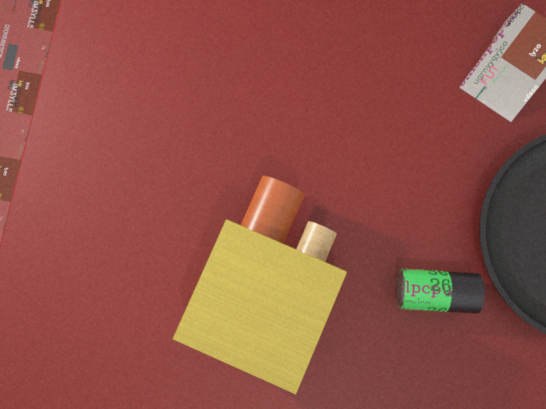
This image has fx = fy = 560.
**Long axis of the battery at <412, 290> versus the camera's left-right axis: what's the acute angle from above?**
approximately 3 deg

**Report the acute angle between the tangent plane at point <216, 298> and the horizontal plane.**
approximately 0 deg

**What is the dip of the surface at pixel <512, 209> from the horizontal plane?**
approximately 0 deg

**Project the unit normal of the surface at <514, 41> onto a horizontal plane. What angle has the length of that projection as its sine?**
approximately 23 deg

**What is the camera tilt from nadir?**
approximately 6 deg

